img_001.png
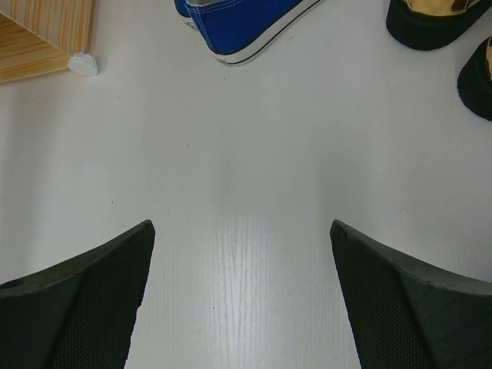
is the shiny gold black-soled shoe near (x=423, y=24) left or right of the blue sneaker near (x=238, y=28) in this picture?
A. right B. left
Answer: A
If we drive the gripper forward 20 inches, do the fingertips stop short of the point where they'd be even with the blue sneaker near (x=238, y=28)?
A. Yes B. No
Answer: B
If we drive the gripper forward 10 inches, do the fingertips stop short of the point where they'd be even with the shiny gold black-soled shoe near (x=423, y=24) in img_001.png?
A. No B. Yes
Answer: A
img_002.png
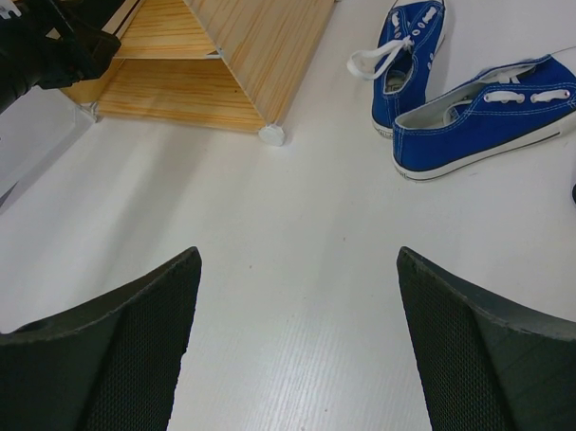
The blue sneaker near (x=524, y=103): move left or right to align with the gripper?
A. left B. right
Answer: A
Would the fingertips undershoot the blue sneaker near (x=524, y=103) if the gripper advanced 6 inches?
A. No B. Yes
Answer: B
